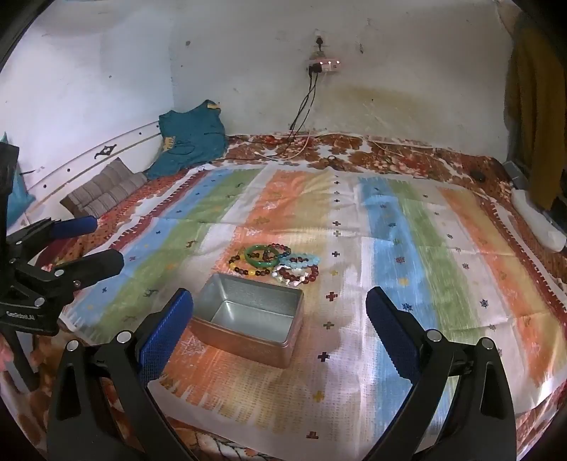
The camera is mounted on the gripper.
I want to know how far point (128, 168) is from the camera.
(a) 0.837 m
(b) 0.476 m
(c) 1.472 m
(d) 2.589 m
(a) 0.837 m

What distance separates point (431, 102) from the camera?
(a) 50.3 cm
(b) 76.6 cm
(b) 76.6 cm

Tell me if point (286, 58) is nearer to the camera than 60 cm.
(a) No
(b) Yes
(a) No

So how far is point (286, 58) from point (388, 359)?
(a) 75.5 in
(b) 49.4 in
(b) 49.4 in

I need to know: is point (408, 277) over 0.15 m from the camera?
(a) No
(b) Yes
(b) Yes

